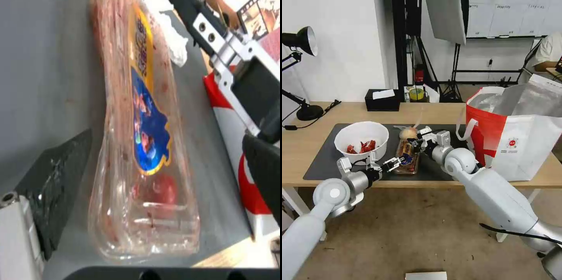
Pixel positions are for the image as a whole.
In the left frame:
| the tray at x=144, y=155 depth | 0.135 m |
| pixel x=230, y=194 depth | 0.341 m |
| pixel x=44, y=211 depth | 0.081 m |
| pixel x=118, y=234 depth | 0.107 m |
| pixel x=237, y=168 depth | 0.384 m |
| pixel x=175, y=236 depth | 0.134 m |
